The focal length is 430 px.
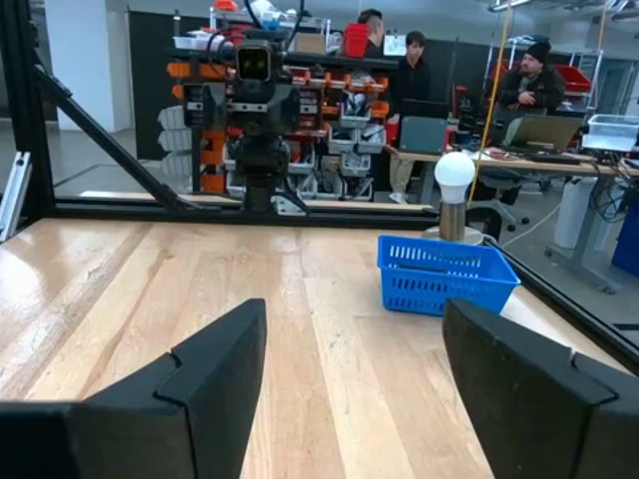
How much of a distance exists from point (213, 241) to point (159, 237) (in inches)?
3.37

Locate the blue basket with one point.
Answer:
(443, 272)

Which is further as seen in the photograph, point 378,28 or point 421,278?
point 378,28

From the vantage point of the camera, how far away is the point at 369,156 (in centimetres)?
238.6

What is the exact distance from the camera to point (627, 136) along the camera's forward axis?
253.7 cm

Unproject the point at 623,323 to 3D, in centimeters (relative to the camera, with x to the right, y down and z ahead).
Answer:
(164.3, 45.8, 235.0)

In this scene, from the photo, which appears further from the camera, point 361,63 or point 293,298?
point 361,63

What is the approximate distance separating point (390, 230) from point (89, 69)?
4.69 meters

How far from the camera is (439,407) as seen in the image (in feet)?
1.12

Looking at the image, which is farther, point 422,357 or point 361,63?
point 361,63

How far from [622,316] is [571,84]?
5.677 feet

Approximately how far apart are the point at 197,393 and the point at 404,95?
2.45 meters

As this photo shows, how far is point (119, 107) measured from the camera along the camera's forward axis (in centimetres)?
454.5

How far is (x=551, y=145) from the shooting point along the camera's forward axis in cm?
266.1

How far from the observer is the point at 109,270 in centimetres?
53.5

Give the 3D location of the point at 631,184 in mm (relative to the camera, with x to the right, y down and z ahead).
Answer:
(1986, -350, 2774)

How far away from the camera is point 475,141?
9.158ft

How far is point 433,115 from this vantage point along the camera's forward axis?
2.32 meters
